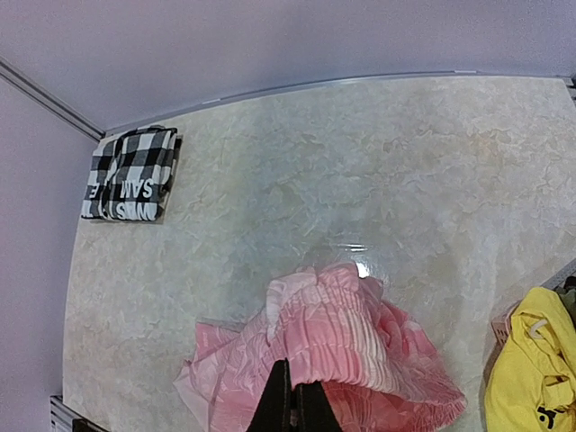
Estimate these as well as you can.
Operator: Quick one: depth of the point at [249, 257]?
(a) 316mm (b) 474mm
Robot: (b) 474mm
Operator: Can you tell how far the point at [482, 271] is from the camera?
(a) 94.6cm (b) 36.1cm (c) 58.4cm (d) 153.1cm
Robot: (b) 36.1cm
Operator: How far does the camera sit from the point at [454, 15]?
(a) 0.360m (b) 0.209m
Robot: (a) 0.360m
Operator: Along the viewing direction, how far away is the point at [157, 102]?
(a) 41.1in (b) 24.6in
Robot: (b) 24.6in
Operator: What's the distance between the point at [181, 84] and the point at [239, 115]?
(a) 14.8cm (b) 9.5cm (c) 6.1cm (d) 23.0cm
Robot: (a) 14.8cm
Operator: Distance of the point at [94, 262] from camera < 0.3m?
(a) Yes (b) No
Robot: (b) No
